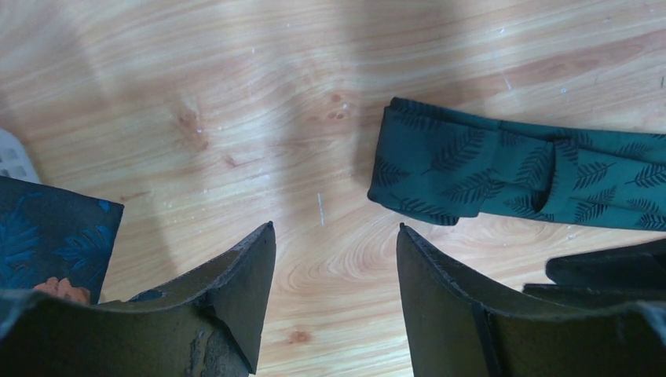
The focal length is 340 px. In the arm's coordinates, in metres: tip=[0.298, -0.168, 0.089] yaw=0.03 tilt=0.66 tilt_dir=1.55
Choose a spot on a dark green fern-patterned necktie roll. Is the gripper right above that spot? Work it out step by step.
Dark green fern-patterned necktie roll: pixel (463, 164)
Where the gripper would land: (331, 190)
Gap right in the image ≈ 0.069 m
Gap up in the image ≈ 0.024 m
Image right, in the arm's axes = (cos(yaw), sin(yaw)) = (cos(0.03), sin(0.03)) = (1.000, 0.030)
Image up, in the arm's axes = (-sin(yaw), cos(yaw)) = (-0.030, 1.000)
Move = gap right × image right + gap up × image up = 0.069 × (1.000, 0.030) + 0.024 × (-0.030, 1.000) = (0.068, 0.026) m
New position = tip + move = (0.298, -0.168) + (0.068, 0.026) = (0.366, -0.142) m
Length of the move = √(0.068² + 0.026²) = 0.073 m
Lined up (within 0.02 m)? 0.073 ≥ 0.02, so no
